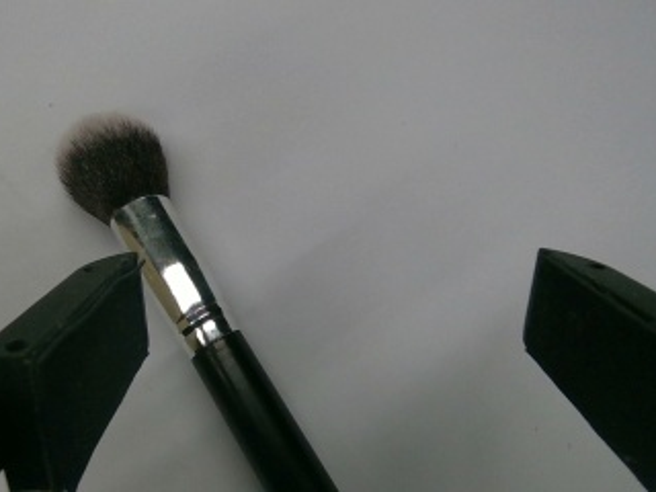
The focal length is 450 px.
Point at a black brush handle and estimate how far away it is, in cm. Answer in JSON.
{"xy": [288, 466], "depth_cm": 11.7}
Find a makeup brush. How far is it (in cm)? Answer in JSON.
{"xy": [111, 169], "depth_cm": 13.9}
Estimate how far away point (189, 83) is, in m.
0.179
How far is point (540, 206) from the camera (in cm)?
16.2
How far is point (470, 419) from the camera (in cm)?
13.5
